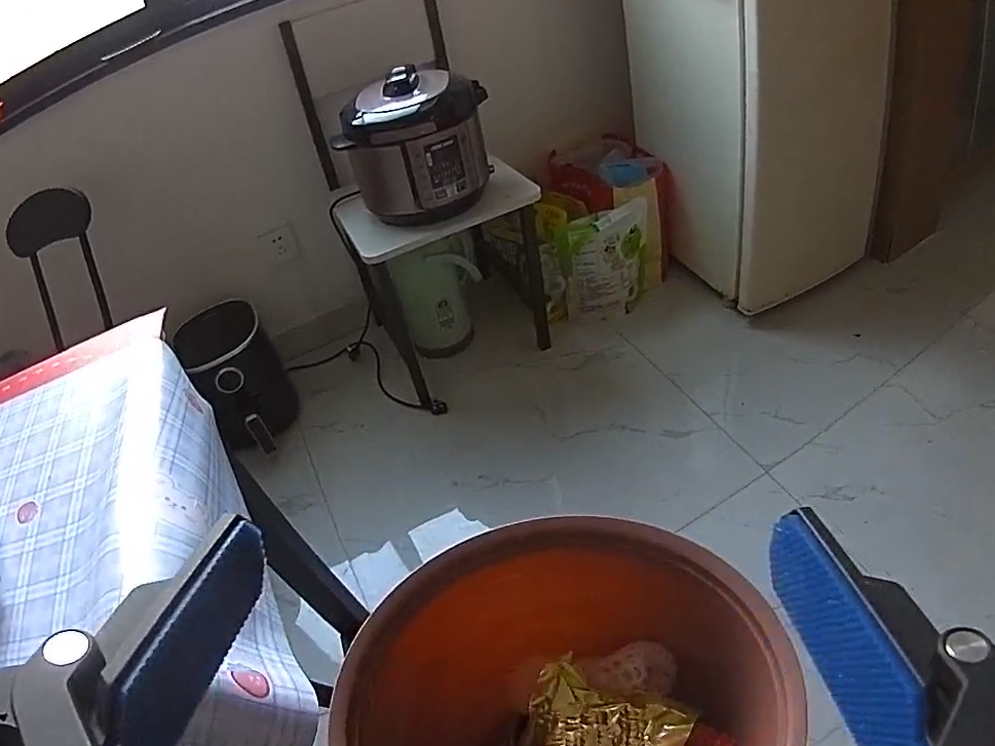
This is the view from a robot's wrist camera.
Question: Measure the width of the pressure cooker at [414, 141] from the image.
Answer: 29.2 centimeters

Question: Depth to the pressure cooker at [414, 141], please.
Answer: 110.1 centimeters

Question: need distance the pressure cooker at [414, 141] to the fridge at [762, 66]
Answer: 67.9 centimeters

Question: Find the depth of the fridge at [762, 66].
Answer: 107.1 centimeters

